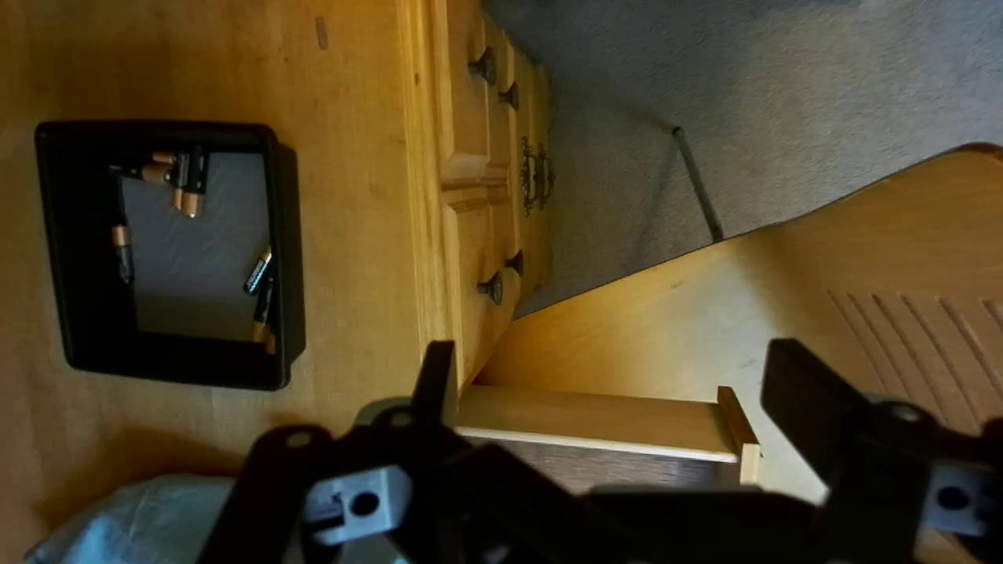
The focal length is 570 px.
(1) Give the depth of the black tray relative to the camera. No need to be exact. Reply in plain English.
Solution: Approximately 38 cm.
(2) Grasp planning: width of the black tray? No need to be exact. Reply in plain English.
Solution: 17 cm
